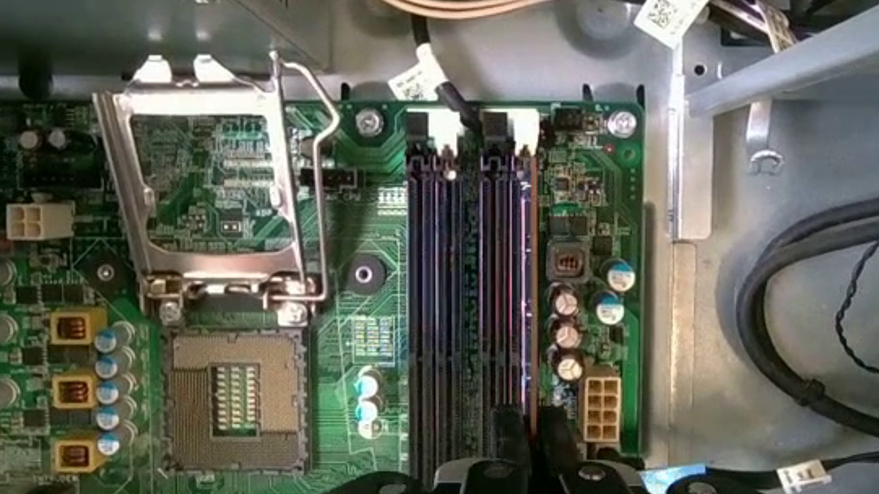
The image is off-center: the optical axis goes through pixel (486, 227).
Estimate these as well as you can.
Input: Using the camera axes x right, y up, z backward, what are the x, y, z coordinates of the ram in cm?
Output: [0.9, -2.0, -17.2]
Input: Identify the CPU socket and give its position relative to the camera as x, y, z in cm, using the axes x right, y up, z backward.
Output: [-7.3, -5.0, -18.5]
